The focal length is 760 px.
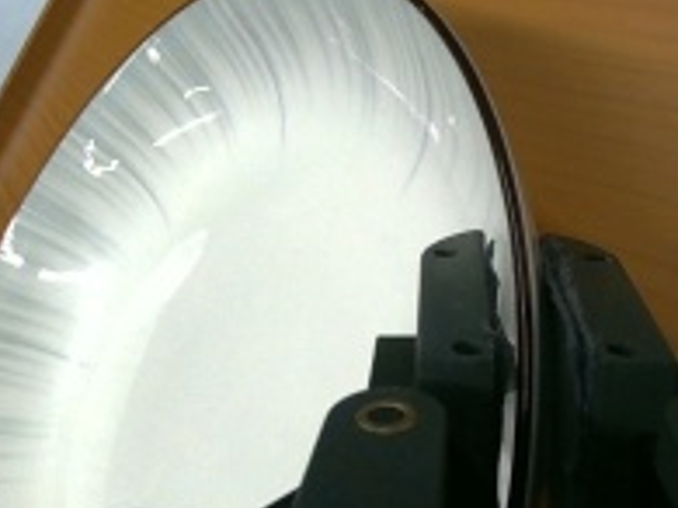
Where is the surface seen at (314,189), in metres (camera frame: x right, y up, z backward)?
(-0.005, 0.014, -0.170)

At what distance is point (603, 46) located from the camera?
0.458 ft

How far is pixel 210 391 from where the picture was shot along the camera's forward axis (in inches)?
7.00

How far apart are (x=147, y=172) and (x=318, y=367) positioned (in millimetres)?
75

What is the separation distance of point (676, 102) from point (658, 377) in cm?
7.4

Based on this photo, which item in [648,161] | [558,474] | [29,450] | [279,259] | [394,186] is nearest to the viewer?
[558,474]

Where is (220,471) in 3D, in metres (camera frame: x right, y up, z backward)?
(-0.025, -0.047, -0.169)

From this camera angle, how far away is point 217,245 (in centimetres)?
18.9

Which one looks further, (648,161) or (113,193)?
(113,193)

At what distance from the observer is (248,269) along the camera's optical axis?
0.589ft

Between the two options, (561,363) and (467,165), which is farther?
(467,165)

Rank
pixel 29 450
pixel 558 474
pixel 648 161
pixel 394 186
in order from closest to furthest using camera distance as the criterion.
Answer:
1. pixel 558 474
2. pixel 648 161
3. pixel 394 186
4. pixel 29 450

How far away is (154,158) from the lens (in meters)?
0.198

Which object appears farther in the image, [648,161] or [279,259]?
[279,259]

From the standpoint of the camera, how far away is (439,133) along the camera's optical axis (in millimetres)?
136

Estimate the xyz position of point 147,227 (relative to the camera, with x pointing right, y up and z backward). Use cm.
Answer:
(-4.7, 0.7, -20.1)

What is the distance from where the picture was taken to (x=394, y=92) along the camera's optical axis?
14.8cm

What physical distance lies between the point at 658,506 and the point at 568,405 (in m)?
0.016

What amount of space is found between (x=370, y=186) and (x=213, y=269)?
0.051 metres

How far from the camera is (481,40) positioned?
16.2 centimetres

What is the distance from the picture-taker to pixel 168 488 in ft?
0.582

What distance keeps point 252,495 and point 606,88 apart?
0.353 feet

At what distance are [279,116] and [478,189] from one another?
0.067 meters
